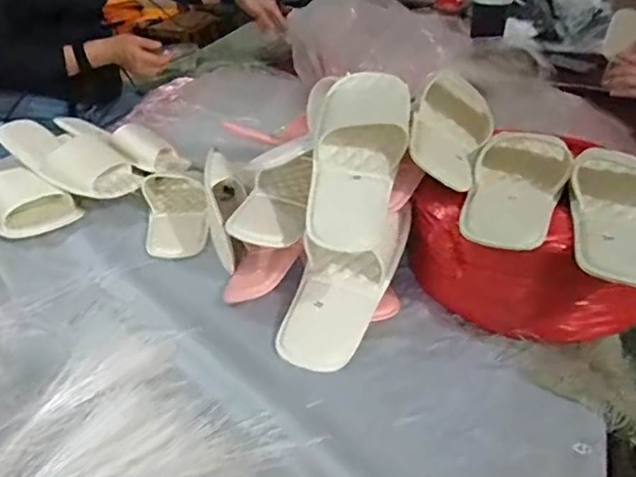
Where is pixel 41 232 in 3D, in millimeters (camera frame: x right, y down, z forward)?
(-381, -8, 772)

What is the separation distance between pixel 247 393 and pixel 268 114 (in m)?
1.076

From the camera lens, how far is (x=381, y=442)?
1.623 feet

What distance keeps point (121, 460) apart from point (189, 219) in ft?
1.287

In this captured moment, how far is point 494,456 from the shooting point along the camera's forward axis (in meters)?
0.496

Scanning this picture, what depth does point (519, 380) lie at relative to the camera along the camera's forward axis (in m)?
0.555

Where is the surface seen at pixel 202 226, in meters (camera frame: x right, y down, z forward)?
(-0.162, -0.017, 0.781)

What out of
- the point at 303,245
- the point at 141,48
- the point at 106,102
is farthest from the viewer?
the point at 106,102

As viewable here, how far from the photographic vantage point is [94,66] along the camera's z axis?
1150 mm

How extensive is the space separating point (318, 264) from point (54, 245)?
1.218 ft

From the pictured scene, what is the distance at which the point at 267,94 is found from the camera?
1456 mm

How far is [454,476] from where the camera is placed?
478 millimetres

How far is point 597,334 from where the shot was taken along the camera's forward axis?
0.601 meters

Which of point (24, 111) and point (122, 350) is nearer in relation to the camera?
point (122, 350)

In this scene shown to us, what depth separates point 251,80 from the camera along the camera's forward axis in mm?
1446

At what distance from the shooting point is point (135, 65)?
1.161 meters

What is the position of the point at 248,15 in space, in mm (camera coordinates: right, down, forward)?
(-185, -598, 1470)

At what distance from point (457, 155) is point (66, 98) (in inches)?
35.61

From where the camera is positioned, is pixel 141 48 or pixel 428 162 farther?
pixel 141 48

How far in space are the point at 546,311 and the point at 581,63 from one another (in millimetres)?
1004

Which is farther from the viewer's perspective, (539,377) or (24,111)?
(24,111)

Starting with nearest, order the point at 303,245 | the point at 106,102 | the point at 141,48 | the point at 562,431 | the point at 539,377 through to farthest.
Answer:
the point at 562,431 < the point at 539,377 < the point at 303,245 < the point at 141,48 < the point at 106,102

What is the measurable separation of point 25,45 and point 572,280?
1076 mm
